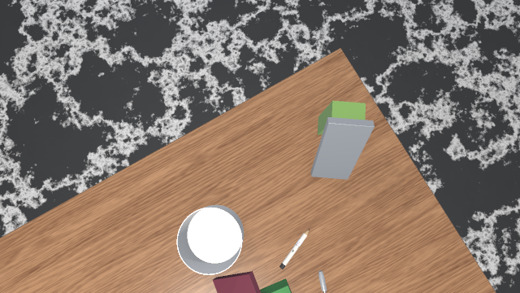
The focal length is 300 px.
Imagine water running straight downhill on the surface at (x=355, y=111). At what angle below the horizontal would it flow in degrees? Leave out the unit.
0
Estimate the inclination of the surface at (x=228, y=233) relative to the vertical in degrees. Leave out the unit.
90
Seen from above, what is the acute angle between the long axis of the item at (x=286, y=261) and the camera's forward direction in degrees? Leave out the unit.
37
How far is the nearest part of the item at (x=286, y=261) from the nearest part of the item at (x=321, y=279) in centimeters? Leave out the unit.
5.4
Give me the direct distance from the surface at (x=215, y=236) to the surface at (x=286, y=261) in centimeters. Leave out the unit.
13.7
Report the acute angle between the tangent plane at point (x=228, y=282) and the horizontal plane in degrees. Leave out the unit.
40
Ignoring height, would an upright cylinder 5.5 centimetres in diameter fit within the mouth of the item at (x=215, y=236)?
yes
